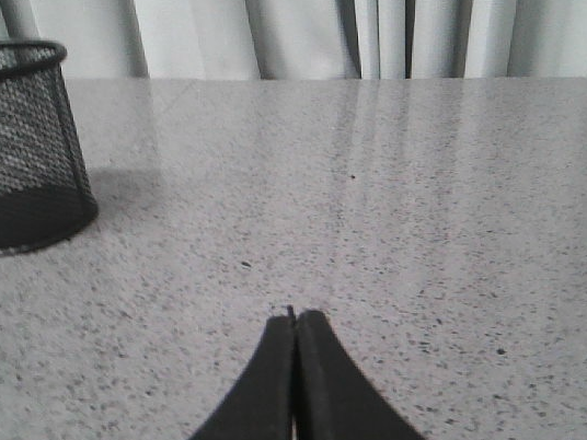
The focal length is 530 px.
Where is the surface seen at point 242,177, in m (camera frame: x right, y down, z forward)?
(-0.035, -0.029, 0.372)

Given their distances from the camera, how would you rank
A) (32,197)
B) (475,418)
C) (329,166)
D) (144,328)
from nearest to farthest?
(475,418)
(144,328)
(32,197)
(329,166)

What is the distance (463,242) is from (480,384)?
102mm

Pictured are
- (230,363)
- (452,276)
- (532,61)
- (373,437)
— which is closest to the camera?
(373,437)

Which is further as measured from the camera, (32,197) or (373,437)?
(32,197)

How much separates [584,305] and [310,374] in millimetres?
198

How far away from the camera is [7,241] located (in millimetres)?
292

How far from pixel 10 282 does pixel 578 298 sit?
0.272 metres

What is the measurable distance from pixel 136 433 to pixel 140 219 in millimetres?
159

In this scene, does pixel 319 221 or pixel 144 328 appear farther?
pixel 319 221

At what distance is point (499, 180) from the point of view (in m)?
0.352

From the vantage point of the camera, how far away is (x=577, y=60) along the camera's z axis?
582 millimetres

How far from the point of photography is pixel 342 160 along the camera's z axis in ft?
1.287

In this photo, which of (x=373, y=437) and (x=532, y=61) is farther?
(x=532, y=61)

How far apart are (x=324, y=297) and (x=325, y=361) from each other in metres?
0.162

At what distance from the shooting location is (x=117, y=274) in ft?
0.903

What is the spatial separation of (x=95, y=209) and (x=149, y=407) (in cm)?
16.6

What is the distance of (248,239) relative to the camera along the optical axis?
11.82 inches

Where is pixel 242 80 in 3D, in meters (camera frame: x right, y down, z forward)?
(-0.058, -0.160, 0.613)

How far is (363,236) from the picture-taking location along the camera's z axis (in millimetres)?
297

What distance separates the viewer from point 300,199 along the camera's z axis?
340 mm

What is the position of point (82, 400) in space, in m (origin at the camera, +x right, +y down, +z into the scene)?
(-0.079, 0.067, 0.205)

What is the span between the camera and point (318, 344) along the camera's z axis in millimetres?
96
